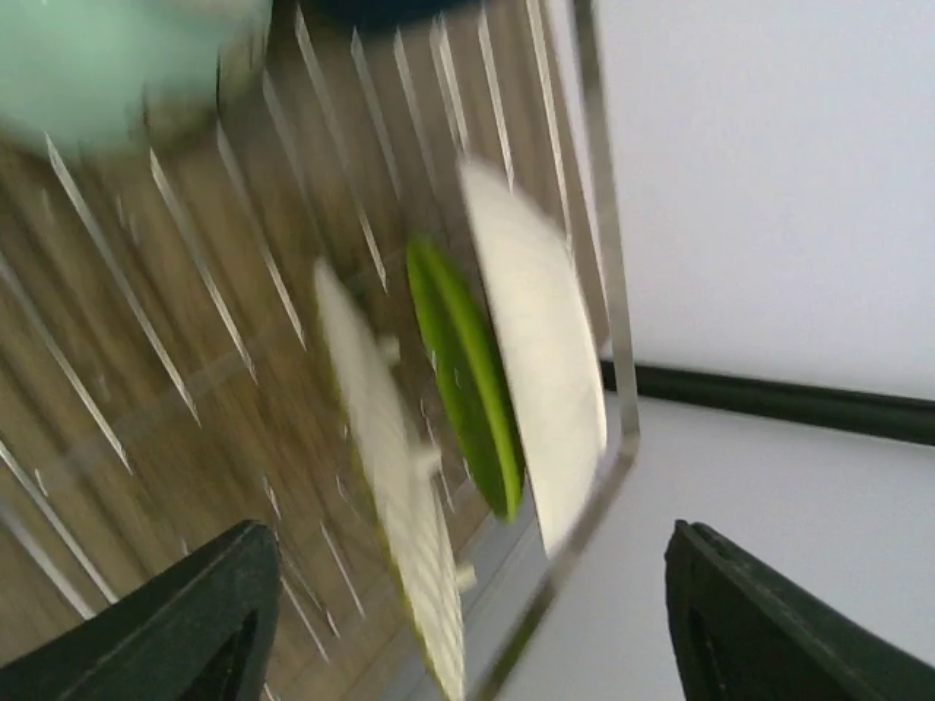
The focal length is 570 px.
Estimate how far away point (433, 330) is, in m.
0.319
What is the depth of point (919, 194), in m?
0.409
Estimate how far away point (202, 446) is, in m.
0.260
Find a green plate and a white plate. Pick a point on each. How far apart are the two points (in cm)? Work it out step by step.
Green plate: at (459, 339), depth ≈ 22.9 cm
White plate: at (528, 266), depth ≈ 22.5 cm
Offset across the image ≈ 4.0 cm
Depth offset = 22.9 − 22.5 = 0.4 cm
Distance = √(offset across the image² + depth offset²) = √(4.0² + 0.4²) = 4.0 cm
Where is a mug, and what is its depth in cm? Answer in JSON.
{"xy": [102, 76], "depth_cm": 15.6}
